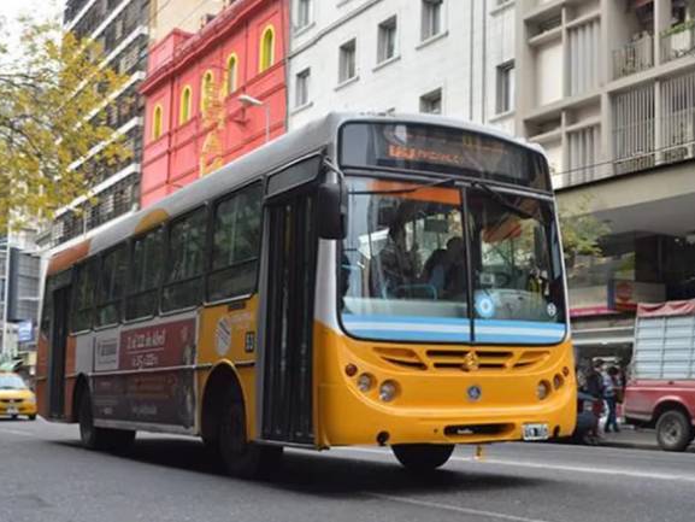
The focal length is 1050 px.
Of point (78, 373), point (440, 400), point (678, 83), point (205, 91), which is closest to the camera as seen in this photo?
point (440, 400)

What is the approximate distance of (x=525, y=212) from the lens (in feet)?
31.8

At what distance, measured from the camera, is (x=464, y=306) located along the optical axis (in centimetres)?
899

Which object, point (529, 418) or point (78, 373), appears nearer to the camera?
point (529, 418)

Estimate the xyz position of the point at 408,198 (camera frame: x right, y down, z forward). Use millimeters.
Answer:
(529, -540, 9070)

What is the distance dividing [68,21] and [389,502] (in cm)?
7037

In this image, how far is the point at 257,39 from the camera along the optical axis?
4308 centimetres

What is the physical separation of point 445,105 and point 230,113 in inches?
576

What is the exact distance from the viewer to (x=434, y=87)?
31.8 metres

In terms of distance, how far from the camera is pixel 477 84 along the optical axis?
98.7 feet

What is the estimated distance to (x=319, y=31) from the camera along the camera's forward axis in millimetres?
38428

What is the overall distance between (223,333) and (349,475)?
78.0 inches

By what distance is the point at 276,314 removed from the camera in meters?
9.57

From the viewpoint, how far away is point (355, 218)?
8.88 meters

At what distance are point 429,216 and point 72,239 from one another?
60991mm

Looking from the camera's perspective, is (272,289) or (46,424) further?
(46,424)

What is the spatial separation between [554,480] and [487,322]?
2.03 meters

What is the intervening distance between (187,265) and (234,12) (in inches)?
1340

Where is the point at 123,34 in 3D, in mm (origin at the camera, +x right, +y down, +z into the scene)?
(-13206, -13348, 61831)

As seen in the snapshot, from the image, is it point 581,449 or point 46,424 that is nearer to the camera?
point 581,449

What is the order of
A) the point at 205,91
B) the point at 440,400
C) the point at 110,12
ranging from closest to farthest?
the point at 440,400 → the point at 205,91 → the point at 110,12

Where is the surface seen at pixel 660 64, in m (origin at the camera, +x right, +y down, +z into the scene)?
(7.20, -4.51, 24.28)

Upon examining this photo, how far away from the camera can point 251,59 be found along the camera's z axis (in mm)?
43295
